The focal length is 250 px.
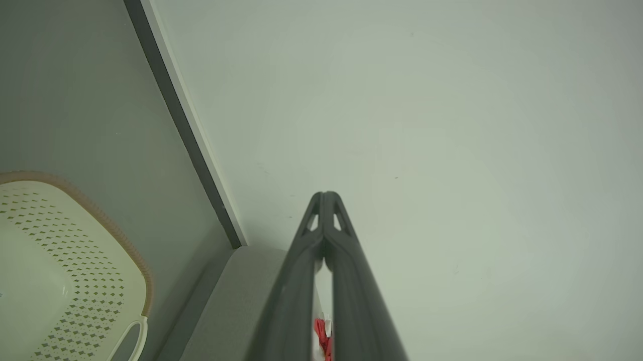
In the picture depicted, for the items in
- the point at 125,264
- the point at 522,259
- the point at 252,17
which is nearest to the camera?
the point at 125,264

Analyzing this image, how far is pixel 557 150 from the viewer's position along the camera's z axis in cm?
55.0

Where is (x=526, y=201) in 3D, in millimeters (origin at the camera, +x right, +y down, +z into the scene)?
(536, 27, 626)

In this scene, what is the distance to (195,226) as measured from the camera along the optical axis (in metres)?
0.762

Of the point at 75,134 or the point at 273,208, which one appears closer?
the point at 75,134

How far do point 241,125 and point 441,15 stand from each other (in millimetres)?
499

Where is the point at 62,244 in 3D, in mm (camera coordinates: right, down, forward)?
(-373, 77, 333)

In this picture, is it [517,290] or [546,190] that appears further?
[517,290]

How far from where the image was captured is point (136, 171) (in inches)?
22.21

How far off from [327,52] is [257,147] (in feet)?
0.955

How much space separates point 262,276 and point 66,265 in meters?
0.432

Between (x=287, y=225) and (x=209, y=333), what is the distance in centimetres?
36.2

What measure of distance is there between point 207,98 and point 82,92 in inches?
9.23

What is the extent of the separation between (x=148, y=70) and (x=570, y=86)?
96.2cm

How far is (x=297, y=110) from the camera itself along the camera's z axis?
0.596 m

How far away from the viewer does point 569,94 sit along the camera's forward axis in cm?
49.0

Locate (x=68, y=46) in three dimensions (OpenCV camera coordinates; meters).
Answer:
(-0.460, -0.262, 0.411)

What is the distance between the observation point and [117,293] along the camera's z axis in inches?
15.46

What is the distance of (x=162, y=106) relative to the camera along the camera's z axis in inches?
25.17

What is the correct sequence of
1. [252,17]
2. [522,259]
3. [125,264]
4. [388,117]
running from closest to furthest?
[125,264]
[252,17]
[388,117]
[522,259]

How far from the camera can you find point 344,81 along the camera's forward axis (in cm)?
55.4

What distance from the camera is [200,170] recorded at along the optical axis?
717mm
